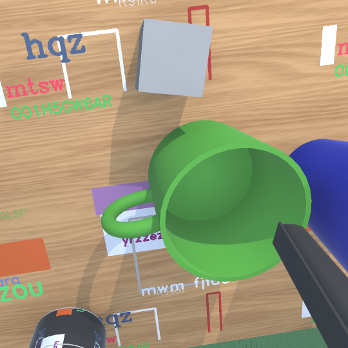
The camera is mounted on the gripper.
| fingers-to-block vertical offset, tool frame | 35 mm up |
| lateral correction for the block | Right |
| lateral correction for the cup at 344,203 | 118 mm to the right |
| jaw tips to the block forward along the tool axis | 108 mm |
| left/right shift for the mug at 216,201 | 70 mm to the right |
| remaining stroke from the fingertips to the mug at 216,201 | 124 mm |
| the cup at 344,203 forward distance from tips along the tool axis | 58 mm |
